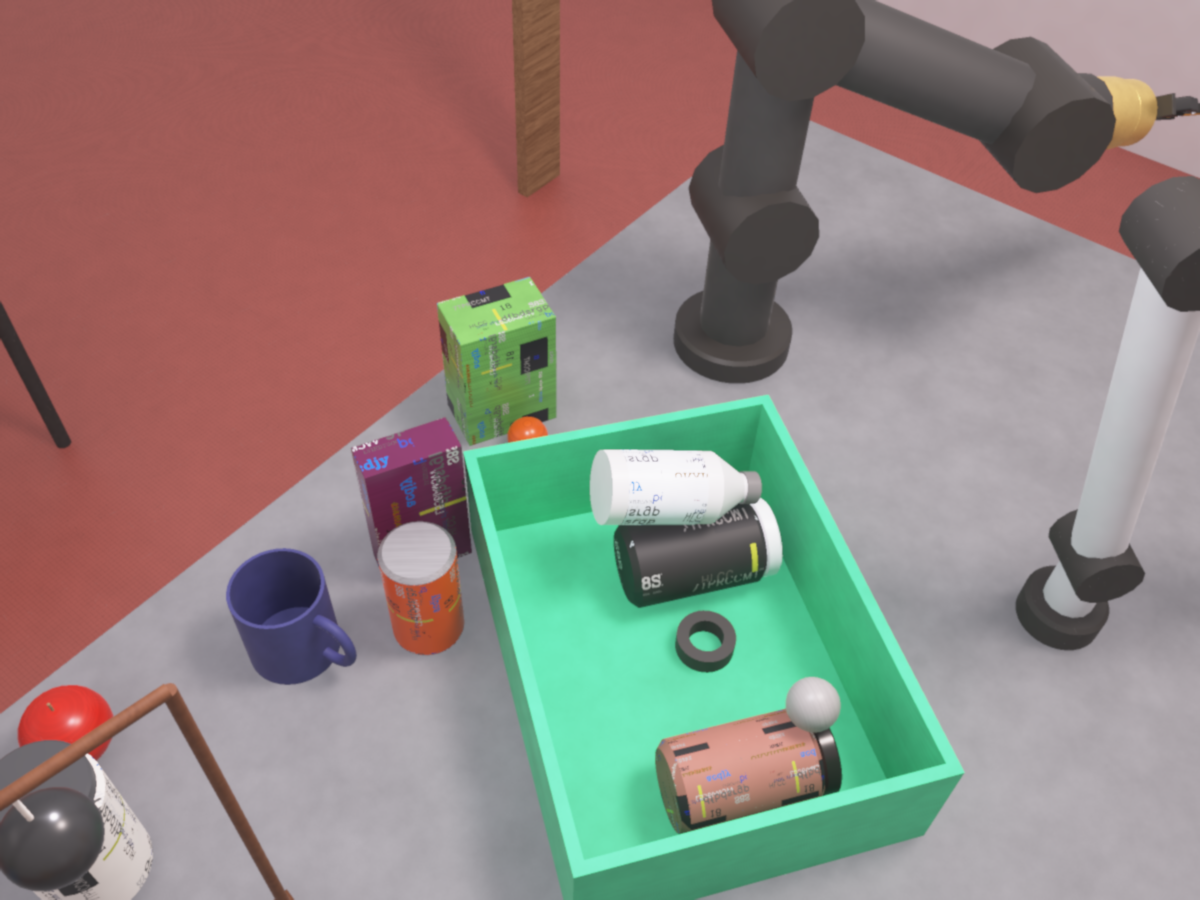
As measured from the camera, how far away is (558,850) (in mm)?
826

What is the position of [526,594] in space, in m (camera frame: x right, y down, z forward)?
(-0.070, 0.138, 1.045)

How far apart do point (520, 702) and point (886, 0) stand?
9.006 ft

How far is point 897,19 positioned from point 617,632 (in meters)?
0.607

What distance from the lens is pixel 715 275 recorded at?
1.177 metres

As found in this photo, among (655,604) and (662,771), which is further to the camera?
(655,604)

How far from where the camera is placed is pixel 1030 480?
1161 mm

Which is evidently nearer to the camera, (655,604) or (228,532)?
(655,604)

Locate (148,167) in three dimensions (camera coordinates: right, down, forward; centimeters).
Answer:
(-111.8, -69.9, 271.7)

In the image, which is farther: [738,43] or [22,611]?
[22,611]

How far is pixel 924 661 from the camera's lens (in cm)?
101.3

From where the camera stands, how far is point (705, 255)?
1.390m

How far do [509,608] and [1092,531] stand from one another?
49.0 centimetres

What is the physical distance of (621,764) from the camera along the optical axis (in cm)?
93.5

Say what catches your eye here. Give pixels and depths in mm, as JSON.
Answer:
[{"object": "bottle", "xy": [667, 487], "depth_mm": 946}, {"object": "can", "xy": [422, 587], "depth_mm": 915}]

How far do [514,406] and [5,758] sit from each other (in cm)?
56.9

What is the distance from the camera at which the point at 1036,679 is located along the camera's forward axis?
3.296ft

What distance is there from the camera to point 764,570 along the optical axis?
101.8 centimetres
